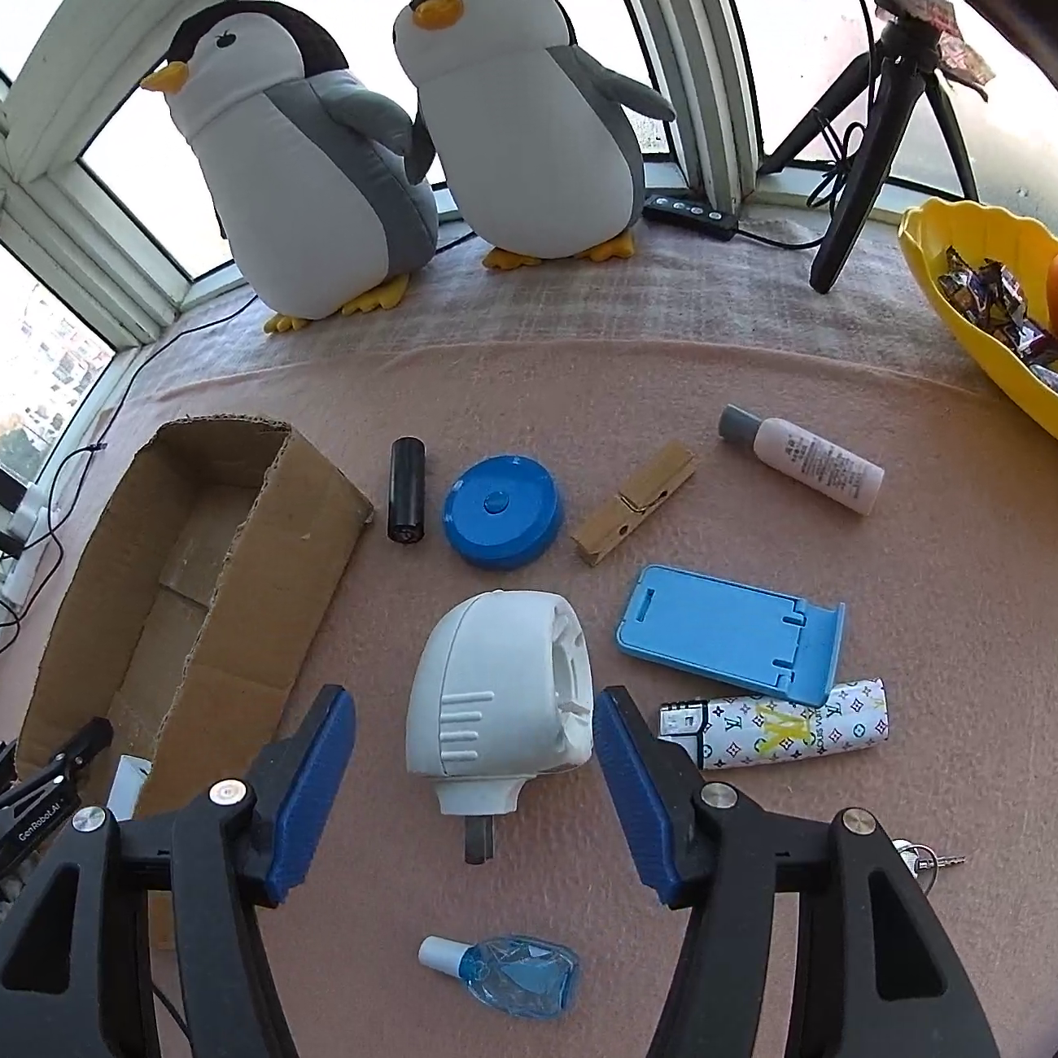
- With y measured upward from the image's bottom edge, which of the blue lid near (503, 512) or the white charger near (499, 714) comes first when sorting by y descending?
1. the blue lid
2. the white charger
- 1.
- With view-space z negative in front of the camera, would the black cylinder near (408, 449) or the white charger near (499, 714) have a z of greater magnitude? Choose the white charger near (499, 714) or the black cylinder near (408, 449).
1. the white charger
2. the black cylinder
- 2.
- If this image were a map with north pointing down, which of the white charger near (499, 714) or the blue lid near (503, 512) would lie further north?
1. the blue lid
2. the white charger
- 2.
